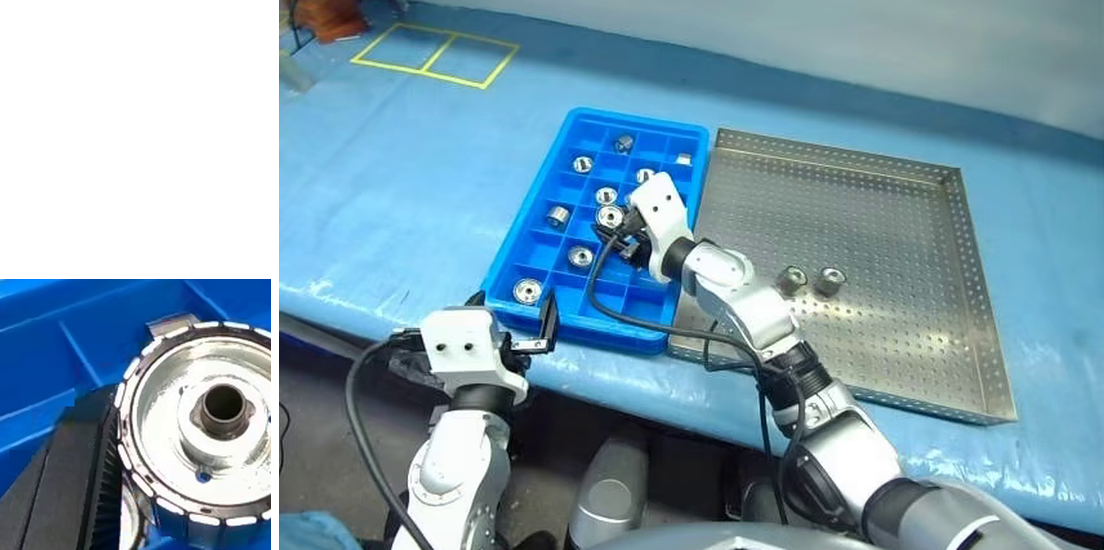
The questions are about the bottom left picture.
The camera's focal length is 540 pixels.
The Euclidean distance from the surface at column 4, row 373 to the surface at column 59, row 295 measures 3.4 centimetres.
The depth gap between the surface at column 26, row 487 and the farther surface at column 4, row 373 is 12.0 centimetres.
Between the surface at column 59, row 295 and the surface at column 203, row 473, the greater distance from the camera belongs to the surface at column 59, row 295.
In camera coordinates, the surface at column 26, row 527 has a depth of 6.7 centimetres.
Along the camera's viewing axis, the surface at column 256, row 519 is 7.9 centimetres out.
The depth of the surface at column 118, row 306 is 19.5 centimetres.
